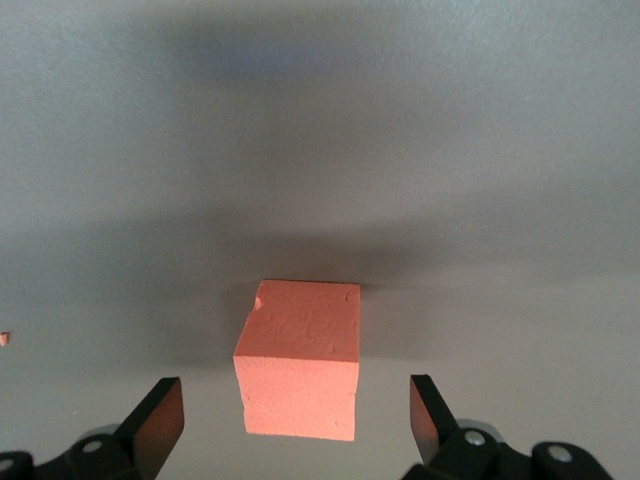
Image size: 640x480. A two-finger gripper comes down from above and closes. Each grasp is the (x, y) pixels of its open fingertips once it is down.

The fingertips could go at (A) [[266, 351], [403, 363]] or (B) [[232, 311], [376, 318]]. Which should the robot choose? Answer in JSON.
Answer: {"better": "B", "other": "finger_hits_object"}

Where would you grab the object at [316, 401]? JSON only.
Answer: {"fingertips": [[231, 351], [380, 361]]}

